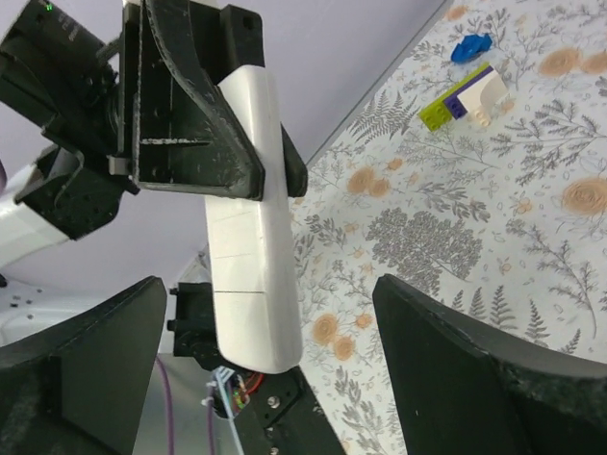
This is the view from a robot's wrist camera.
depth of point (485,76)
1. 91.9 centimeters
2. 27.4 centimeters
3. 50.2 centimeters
3. 50.2 centimeters
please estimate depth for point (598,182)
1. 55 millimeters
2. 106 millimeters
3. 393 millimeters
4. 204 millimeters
3. 393 millimeters
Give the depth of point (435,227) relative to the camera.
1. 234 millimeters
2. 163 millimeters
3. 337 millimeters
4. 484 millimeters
4. 484 millimeters
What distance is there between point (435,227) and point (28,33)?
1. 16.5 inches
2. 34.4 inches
1. 16.5 inches
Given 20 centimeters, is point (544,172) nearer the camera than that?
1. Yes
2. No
2. No
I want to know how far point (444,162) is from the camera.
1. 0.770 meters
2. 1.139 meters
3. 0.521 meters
3. 0.521 meters
